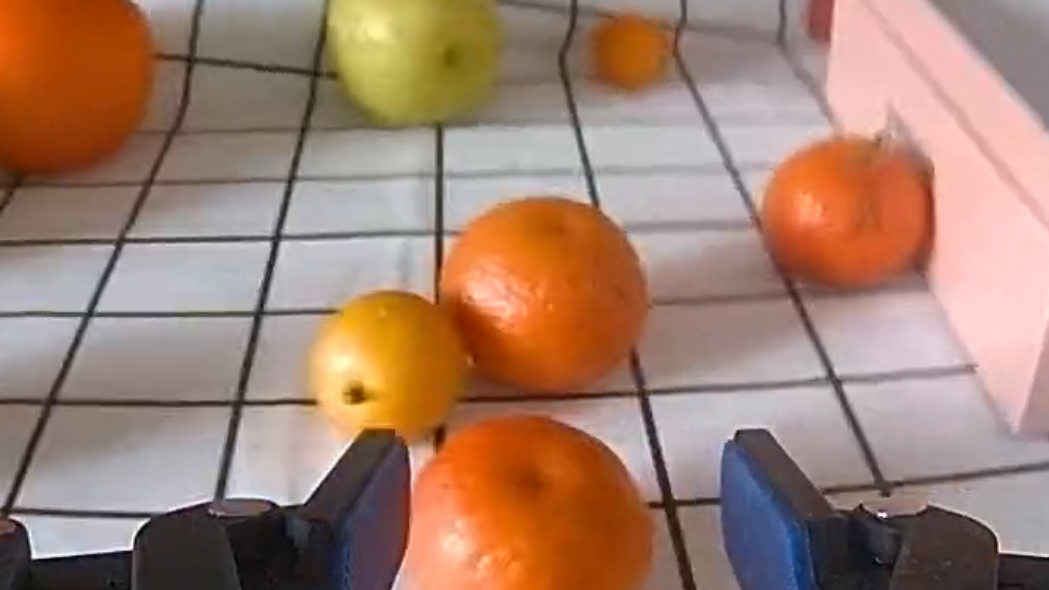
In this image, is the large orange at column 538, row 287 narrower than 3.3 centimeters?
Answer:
No
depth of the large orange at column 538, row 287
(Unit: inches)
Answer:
10
